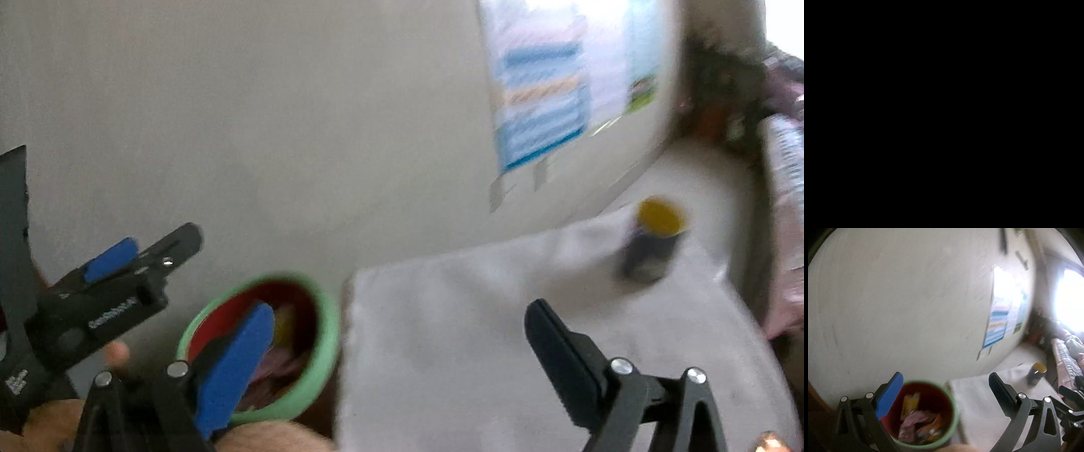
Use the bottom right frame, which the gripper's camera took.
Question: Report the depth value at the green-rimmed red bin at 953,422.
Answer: 21.7cm.

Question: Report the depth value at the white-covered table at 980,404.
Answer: 29.4cm.

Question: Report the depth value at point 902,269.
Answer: 24.3cm.

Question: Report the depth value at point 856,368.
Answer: 26.8cm.

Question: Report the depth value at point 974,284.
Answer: 44.4cm.

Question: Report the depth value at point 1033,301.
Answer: 163.7cm.

